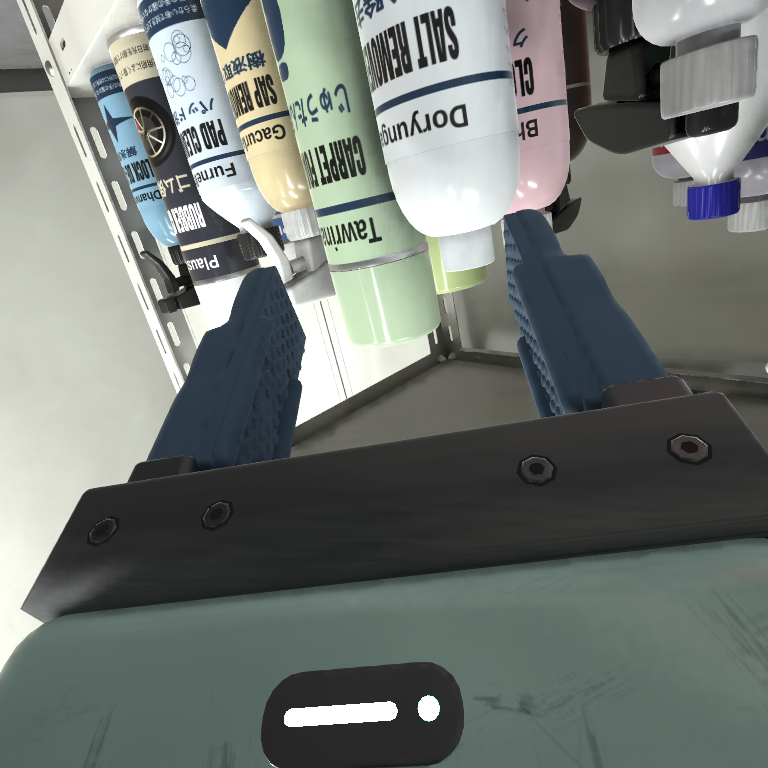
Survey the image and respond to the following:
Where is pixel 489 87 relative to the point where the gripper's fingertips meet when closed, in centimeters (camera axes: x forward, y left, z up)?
(3.4, -3.6, 8.0)

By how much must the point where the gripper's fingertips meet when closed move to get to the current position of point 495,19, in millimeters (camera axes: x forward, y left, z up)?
(30, -38, 103)

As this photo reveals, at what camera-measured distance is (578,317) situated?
9.5 centimetres

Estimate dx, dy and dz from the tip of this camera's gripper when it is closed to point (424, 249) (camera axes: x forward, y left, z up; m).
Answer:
(0.114, -0.018, 0.041)

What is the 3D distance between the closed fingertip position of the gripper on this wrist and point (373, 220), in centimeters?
10.7

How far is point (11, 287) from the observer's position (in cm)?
177.1

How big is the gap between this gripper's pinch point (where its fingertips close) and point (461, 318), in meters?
0.731

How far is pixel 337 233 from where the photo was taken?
9.93 inches

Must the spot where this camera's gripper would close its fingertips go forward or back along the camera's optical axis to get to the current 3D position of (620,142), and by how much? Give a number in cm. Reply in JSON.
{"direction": "forward", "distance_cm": 5.1}

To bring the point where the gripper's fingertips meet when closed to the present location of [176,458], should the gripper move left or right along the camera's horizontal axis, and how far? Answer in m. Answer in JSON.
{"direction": "left", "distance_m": 0.042}

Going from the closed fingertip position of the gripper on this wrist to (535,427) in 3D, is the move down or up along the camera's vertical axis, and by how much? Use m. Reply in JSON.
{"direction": "down", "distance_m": 0.037}

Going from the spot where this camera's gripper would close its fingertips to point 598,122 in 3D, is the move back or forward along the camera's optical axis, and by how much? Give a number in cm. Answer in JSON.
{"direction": "forward", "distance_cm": 6.2}

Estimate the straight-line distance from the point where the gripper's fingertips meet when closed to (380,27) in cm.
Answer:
10.6

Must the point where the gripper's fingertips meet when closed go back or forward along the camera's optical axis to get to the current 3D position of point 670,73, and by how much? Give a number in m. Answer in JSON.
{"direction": "back", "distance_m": 0.022}

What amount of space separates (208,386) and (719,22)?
0.484 feet

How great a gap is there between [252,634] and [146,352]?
7.505 ft

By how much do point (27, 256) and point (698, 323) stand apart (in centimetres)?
210.3

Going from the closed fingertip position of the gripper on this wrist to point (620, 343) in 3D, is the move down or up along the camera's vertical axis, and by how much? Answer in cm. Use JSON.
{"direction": "down", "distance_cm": 2.4}

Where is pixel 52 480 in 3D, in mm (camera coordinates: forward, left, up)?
(1935, 1310, -381)

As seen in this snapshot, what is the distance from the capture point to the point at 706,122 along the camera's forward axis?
163 mm
